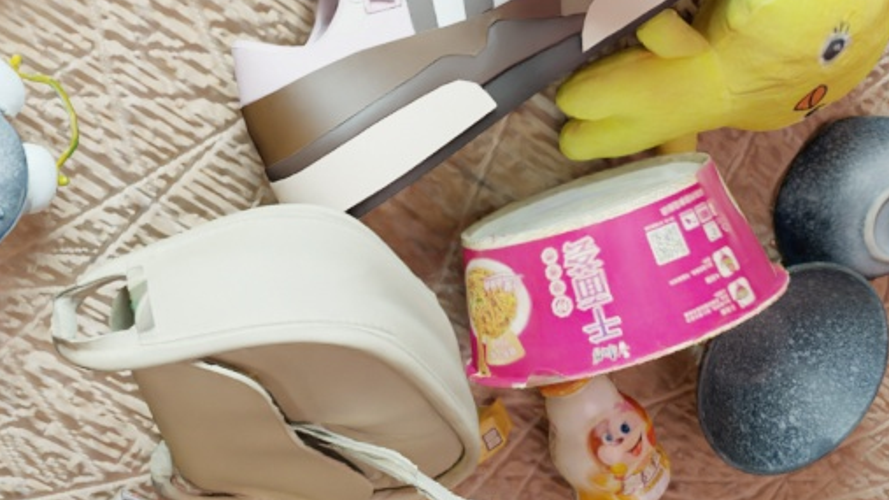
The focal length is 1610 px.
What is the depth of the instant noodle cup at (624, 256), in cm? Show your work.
Opposite edges: (469, 372), (784, 268)
True span ≈ 17.8 cm
Apparent span = √((784 - 469)² + (372 - 268)²) = 332 px
Distance from the camera = focal length · true span / apparent span = 1610 · 17.8 / 332 = 86.3 cm
